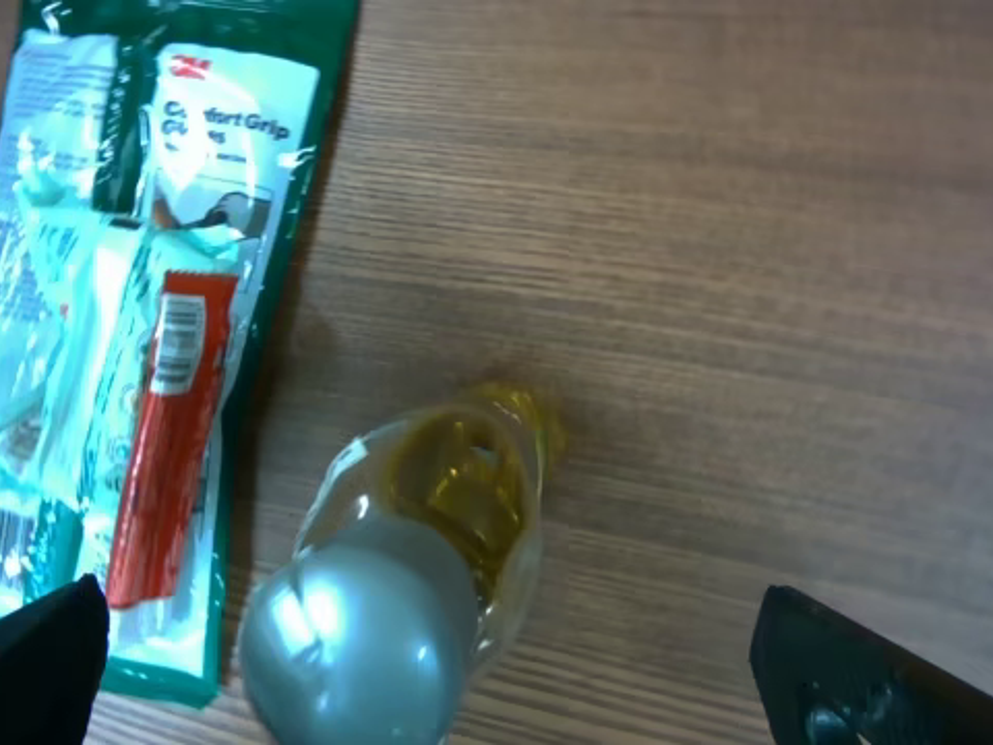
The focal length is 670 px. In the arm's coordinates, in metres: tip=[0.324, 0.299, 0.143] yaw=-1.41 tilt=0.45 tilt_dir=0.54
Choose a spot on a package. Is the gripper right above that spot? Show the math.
Package: at (172, 92)
Going straight down, the gripper lands at: (428, 617)
Error right in the picture ≈ -0.123 m
Error up in the picture ≈ 0.136 m
Picture right, in the arm's axes = (cos(yaw), sin(yaw)) = (cos(-1.41), sin(-1.41)) = (0.160, -0.987)
Picture up, in the arm's axes = (-sin(yaw), cos(yaw)) = (0.987, 0.160)
Move = error right × picture right + error up × picture up = -0.123 × (0.160, -0.987) + 0.136 × (0.987, 0.160) = (0.115, 0.143) m
Target = tip + move = (0.324, 0.299) + (0.115, 0.143) = (0.439, 0.442) m
Distance to move = √(0.115² + 0.143²) = 0.184 m
Lined up (within 0.02 m)? 0.184 ≥ 0.02, so no
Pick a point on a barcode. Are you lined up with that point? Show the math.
Barcode: at (181, 330)
Going straight down, the gripper lands at: (428, 617)
Error right in the picture ≈ -0.100 m
Error up in the picture ≈ 0.047 m
Picture right, in the arm's axes = (cos(yaw), sin(yaw)) = (cos(-1.41), sin(-1.41)) = (0.160, -0.987)
Picture up, in the arm's axes = (-sin(yaw), cos(yaw)) = (0.987, 0.160)
Move = error right × picture right + error up × picture up = -0.100 × (0.160, -0.987) + 0.047 × (0.987, 0.160) = (0.030, 0.106) m
Target = tip + move = (0.324, 0.299) + (0.030, 0.106) = (0.354, 0.405) m
Distance to move = √(0.030² + 0.106²) = 0.110 m
Lined up (within 0.02 m)? 0.110 ≥ 0.02, so no
